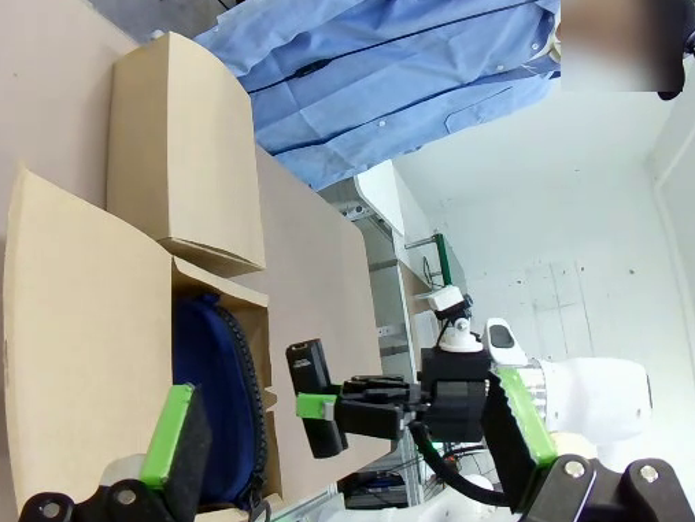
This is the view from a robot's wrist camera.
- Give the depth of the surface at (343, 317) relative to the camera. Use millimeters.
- 1073 millimeters
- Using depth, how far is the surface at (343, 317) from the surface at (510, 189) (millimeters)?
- 3256 millimeters
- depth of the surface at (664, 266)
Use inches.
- 127.9 inches
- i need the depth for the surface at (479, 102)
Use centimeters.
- 88.4 centimeters
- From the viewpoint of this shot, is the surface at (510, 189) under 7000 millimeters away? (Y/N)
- Y
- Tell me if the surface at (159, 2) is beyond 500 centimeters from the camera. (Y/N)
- N
